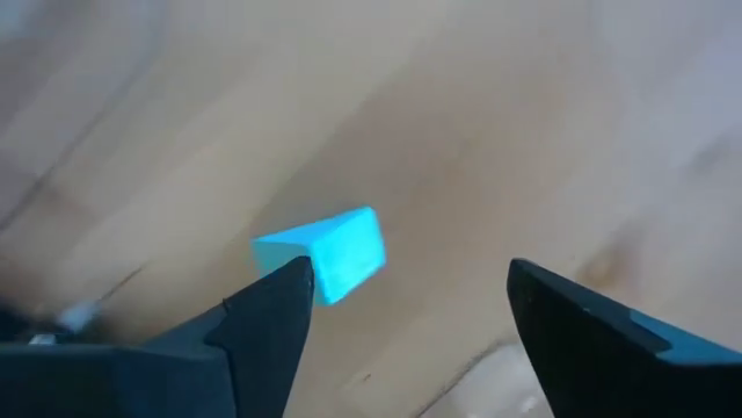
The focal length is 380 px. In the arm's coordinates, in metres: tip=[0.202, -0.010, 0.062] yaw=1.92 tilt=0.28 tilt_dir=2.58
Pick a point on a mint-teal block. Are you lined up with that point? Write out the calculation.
Mint-teal block: at (341, 242)
Spot straight below the gripper: (369, 234)
Offset right in the image ≈ -0.013 m
Offset up in the image ≈ -0.001 m
Image right, in the arm's axes = (cos(yaw), sin(yaw)) = (cos(1.92), sin(1.92)) = (-0.342, 0.940)
Image up, in the arm's axes = (-sin(yaw), cos(yaw)) = (-0.940, -0.342)
Move = offset right * image right + offset up * image up = -0.013 * (-0.342, 0.940) + (-0.001) * (-0.940, -0.342) = (0.005, -0.012) m
Target = tip + move = (0.202, -0.010) + (0.005, -0.012) = (0.207, -0.022) m
Distance to move = sqrt(0.005^2 + (-0.012)^2) = 0.013 m
Lined up (within 0.02 m)? 0.013 < 0.02, so yes
